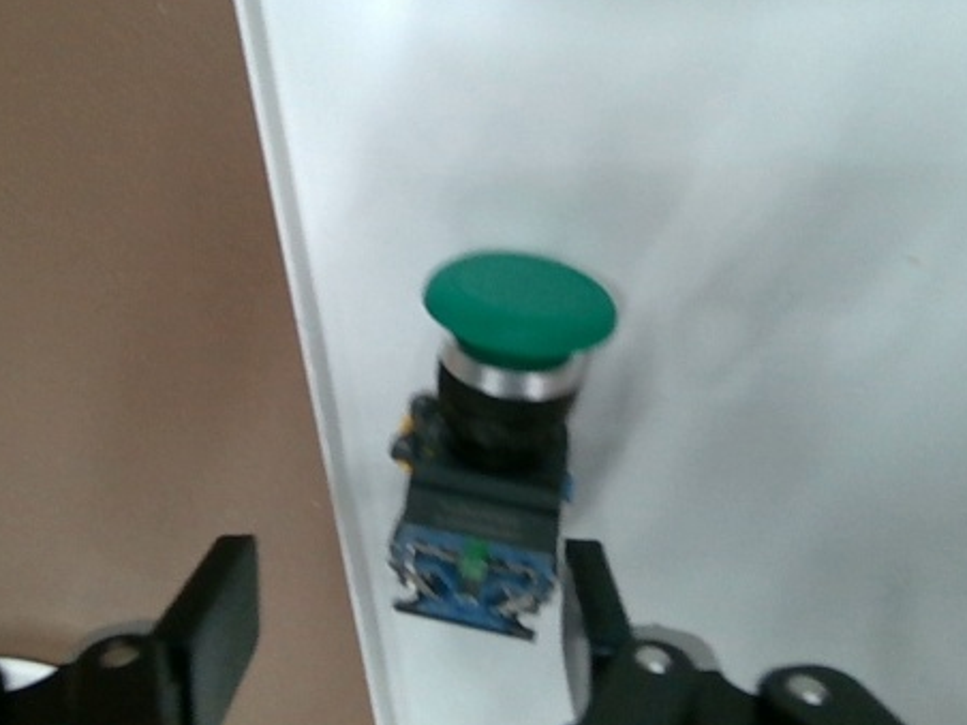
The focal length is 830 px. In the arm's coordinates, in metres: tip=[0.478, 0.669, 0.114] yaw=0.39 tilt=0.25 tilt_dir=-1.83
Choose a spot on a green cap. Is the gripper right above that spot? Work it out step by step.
Green cap: pixel (518, 311)
Where the gripper would land: (463, 428)
Error right in the picture ≈ 0.014 m
Error up in the picture ≈ 0.032 m
Picture right, in the arm's axes = (cos(yaw), sin(yaw)) = (cos(0.39), sin(0.39)) = (0.925, 0.380)
Picture up, in the arm's axes = (-sin(yaw), cos(yaw)) = (-0.380, 0.925)
Move = error right · picture right + error up · picture up = 0.014 · (0.925, 0.380) + 0.032 · (-0.380, 0.925) = (0.001, 0.035) m
Target = tip + move = (0.478, 0.669) + (0.001, 0.035) = (0.479, 0.704) m
Length of the move = √(0.001² + 0.035²) = 0.035 m
Lined up (within 0.02 m)? 0.035 ≥ 0.02, so no
